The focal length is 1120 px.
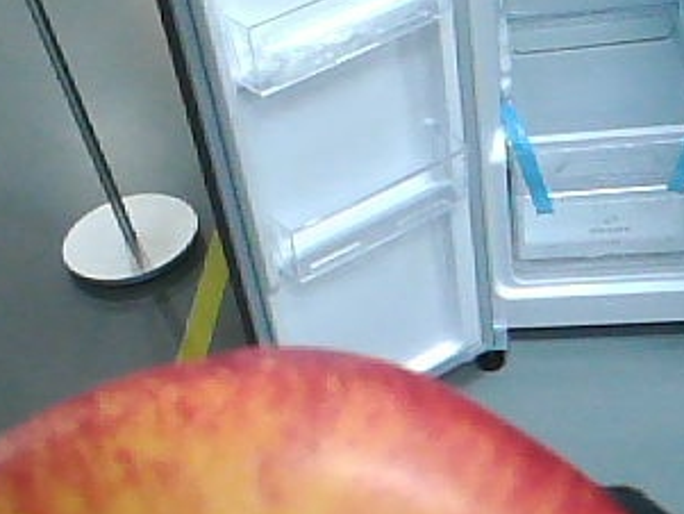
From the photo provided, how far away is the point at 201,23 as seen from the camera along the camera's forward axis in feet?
3.906

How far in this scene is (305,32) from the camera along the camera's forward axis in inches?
48.84

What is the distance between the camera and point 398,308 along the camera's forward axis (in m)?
1.601

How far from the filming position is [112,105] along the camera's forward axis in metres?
2.681

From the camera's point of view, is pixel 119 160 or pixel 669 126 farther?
pixel 119 160

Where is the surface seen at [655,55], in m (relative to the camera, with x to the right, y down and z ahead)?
(0.508, -0.326, 1.860)

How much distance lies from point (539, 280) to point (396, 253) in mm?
345

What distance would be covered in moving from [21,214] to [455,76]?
1.266 meters

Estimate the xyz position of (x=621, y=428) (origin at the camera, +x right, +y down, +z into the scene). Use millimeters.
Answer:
(405, 251, 1645)

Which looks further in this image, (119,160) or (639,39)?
(119,160)

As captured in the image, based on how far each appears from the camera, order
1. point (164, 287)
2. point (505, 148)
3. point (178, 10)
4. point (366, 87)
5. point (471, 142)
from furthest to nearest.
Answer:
point (164, 287), point (505, 148), point (471, 142), point (366, 87), point (178, 10)

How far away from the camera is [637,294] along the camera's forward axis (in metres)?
1.747

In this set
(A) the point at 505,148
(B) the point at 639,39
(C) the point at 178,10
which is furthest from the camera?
(B) the point at 639,39

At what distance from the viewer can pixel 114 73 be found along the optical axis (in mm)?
2817

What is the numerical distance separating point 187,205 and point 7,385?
20.31 inches

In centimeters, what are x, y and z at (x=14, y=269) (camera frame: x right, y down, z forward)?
(-65.1, 2.5, 220.5)

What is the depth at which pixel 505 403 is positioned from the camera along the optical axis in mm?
1715

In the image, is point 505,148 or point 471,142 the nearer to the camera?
point 471,142

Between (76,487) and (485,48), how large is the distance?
4.740 feet

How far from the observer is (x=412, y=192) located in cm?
146.8

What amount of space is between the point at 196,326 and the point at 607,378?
70.8cm

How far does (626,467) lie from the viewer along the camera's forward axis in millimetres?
1588

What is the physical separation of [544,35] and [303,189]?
737mm
